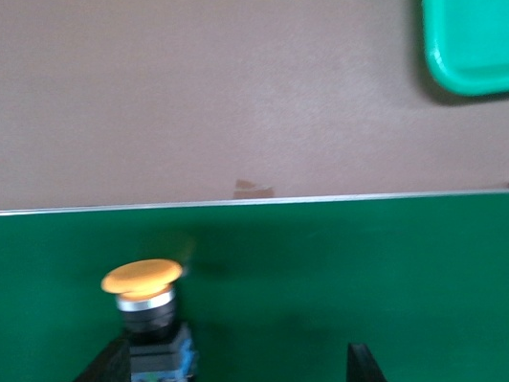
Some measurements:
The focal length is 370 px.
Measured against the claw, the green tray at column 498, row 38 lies right.
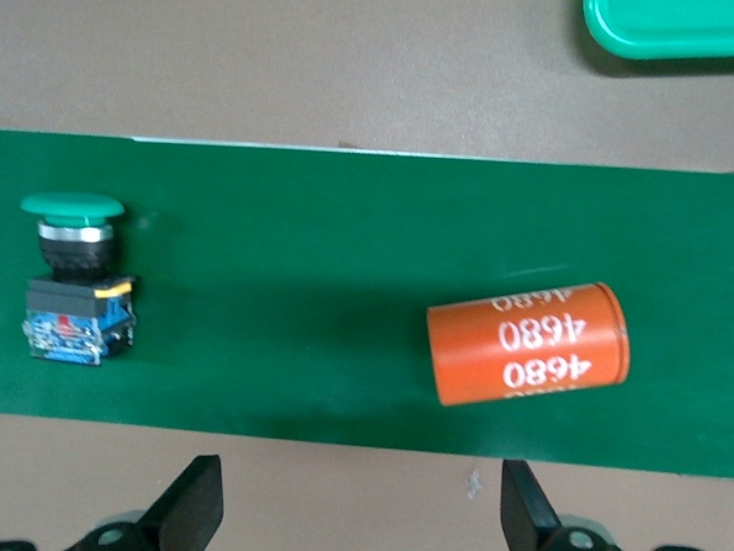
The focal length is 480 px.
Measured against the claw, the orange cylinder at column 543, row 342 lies right.
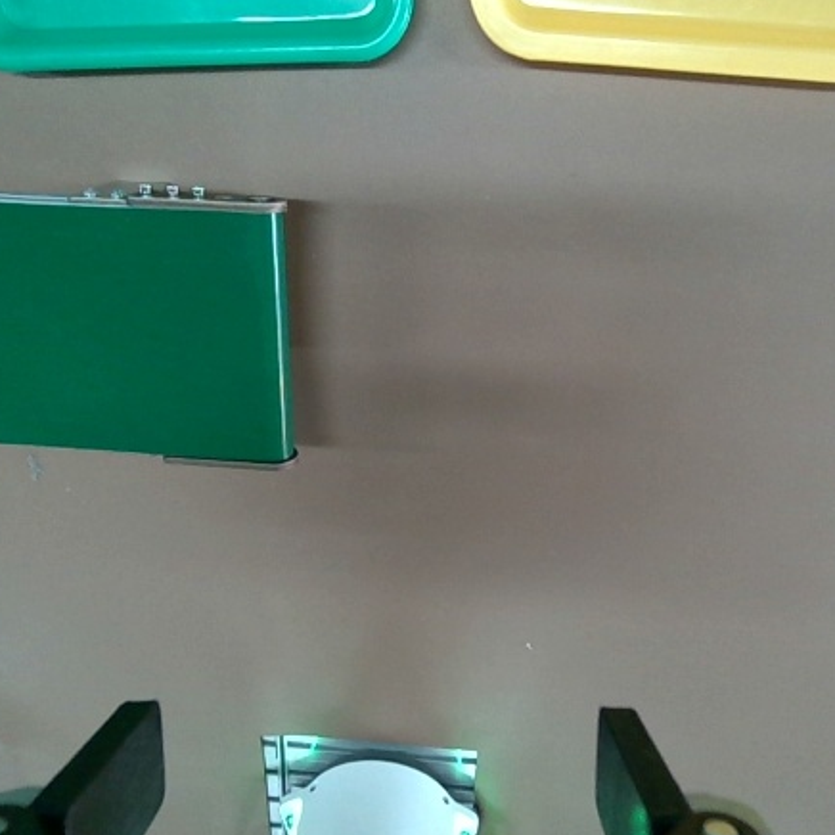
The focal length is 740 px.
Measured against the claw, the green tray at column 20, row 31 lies left.
